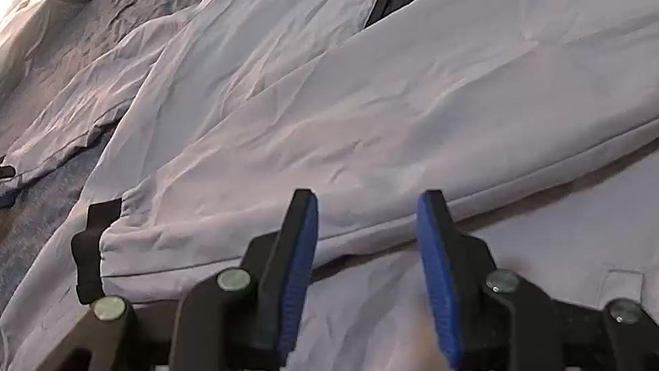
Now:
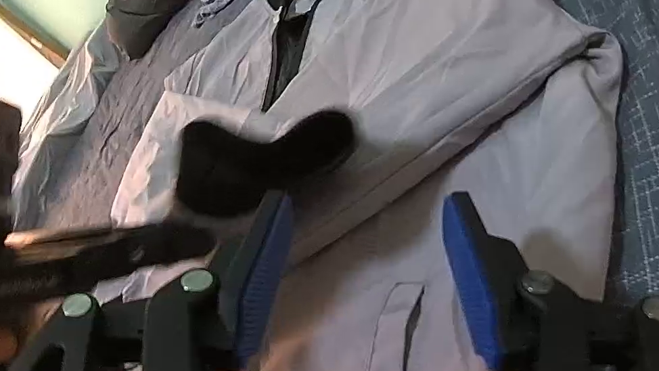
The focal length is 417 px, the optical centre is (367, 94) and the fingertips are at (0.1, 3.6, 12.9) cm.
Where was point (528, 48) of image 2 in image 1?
out of view
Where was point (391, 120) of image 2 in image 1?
[595, 76]
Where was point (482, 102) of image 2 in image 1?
out of view
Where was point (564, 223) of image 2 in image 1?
out of view
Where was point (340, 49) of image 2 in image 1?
out of view
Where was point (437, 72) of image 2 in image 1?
[656, 37]
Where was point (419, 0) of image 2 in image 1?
out of view
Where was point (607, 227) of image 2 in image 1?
out of view
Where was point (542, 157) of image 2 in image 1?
out of view
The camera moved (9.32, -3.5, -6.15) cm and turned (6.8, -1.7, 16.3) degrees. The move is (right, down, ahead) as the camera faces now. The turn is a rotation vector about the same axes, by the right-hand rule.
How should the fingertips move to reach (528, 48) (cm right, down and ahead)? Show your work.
Match in image 1: out of view, so can't triangulate
Estimated depth ≈ 19.3 cm
Right of the camera ≈ 7.9 cm
Down from the camera ≈ -2.3 cm
Offset = (right, down, depth) − fingertips = (7.9, -2.3, 19.3) − (0.1, 3.6, 12.9) = (7.8, -5.9, 6.4) cm
Between the fingers? no
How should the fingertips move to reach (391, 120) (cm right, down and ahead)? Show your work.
Match in image 1: (595, 76)
Lens distortion: too large to triangulate
Estimated depth ≈ 22.2 cm
Right of the camera = (x − centre x) × depth ÷ focal length = (391 − 367) × 22.2 ÷ 417 = 1.3 cm
Down from the camera = (y − centre y) × depth ÷ focal length = (120 − 94) × 22.2 ÷ 417 = 1.4 cm
Offset = (right, down, depth) − fingertips = (1.3, 1.4, 22.2) − (0.1, 3.6, 12.9) = (1.2, -2.2, 9.3) cm
Between the fingers? no
